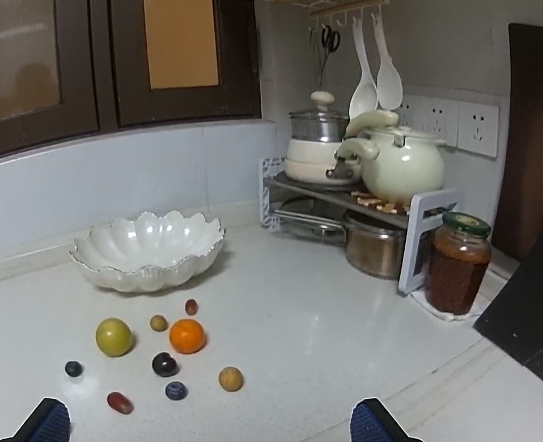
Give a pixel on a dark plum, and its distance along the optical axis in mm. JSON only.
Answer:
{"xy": [164, 364], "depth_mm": 356}

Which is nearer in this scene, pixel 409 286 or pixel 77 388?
pixel 77 388

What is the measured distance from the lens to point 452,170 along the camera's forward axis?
61.8cm

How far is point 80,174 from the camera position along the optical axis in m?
0.652

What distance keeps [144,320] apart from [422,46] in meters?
0.727

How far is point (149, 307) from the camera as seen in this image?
0.506 m

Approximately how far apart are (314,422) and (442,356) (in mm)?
217

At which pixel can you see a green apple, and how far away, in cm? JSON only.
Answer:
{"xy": [113, 337], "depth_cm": 37.9}

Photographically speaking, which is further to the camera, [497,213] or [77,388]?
[497,213]

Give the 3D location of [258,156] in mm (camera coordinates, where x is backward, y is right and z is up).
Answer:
(-855, -28, 158)

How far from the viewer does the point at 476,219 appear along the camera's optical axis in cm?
50.5

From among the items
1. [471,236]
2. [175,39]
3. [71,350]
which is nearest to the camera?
[71,350]

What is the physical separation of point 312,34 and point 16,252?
821 mm

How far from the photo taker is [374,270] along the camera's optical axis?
61.9cm

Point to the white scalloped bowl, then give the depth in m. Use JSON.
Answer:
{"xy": [149, 253], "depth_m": 0.681}

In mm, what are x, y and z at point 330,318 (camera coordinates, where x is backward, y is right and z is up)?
(-492, 89, -137)

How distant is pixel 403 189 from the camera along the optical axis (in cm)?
56.7

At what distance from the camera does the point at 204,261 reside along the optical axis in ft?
1.824

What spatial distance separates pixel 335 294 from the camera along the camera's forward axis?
556 millimetres

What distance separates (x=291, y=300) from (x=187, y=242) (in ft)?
0.884
